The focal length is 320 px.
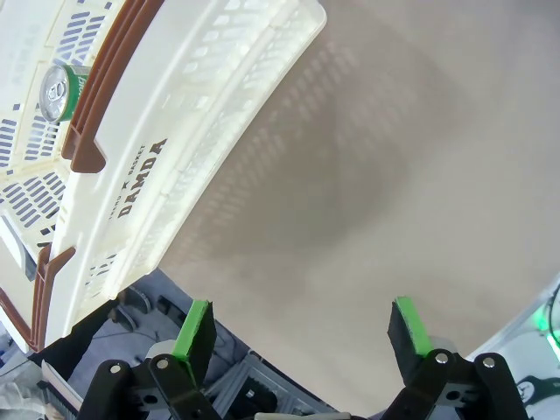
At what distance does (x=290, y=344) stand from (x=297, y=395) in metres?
1.189

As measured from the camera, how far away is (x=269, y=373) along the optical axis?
4.540 ft

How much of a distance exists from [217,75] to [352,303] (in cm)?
26.2

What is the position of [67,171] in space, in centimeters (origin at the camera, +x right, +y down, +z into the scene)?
(-31.8, -6.7, 40.3)

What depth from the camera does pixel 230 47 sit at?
0.178 metres

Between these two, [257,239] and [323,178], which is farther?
[257,239]

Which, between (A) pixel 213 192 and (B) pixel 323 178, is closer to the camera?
(B) pixel 323 178

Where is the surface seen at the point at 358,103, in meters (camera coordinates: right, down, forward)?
(0.072, -0.102, 0.270)

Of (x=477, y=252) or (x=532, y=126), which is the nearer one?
(x=532, y=126)

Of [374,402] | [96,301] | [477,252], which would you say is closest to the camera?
[477,252]

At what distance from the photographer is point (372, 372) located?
35.0 centimetres

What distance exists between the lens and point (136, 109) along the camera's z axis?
14.2cm

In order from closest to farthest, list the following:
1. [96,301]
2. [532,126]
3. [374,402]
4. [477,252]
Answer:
[532,126], [477,252], [96,301], [374,402]

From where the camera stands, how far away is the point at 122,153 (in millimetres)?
158

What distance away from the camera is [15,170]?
0.332m

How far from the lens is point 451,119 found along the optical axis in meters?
0.247

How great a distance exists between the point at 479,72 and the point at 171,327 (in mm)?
1821

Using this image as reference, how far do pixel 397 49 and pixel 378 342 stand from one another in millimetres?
310

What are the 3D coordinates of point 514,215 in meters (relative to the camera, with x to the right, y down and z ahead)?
(0.230, 0.000, 0.250)

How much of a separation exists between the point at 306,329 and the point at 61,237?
28.4 centimetres

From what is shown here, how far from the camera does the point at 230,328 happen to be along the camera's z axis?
1.295ft

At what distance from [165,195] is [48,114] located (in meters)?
0.136

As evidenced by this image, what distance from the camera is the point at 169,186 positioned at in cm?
26.1
